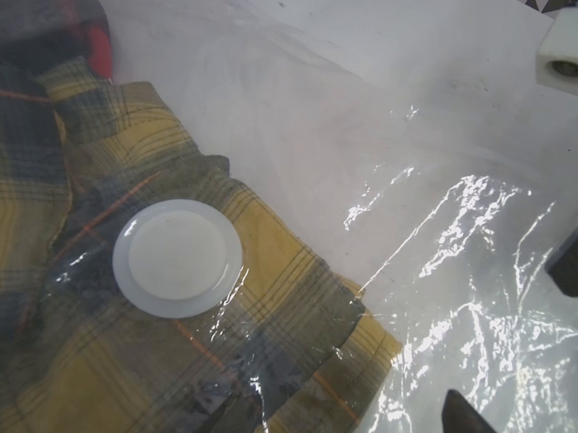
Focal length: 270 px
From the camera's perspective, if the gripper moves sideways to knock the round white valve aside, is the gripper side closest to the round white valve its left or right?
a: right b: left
b
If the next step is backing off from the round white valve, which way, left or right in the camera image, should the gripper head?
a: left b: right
b
